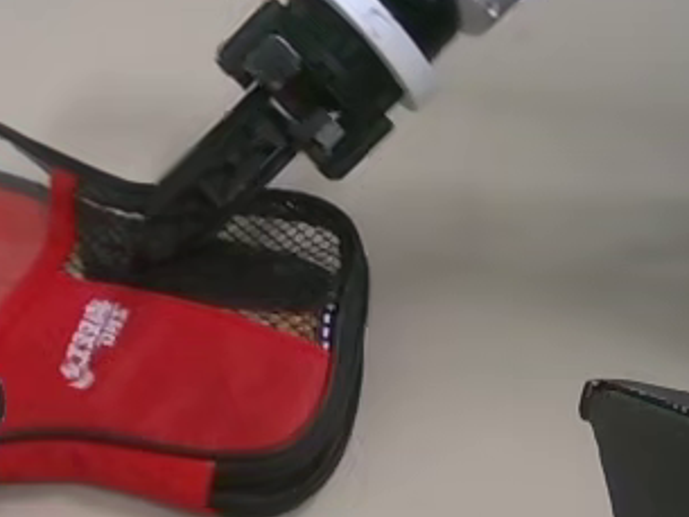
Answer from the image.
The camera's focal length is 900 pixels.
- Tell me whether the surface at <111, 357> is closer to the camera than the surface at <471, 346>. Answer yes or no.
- yes
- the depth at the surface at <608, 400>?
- roughly 4.1 in
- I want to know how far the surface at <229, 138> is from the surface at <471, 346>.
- roughly 4.2 in
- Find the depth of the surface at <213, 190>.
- roughly 11.5 in
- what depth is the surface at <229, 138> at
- roughly 11.1 in
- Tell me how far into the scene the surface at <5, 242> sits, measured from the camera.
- roughly 12.5 in
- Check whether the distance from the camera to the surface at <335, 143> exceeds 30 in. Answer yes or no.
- no
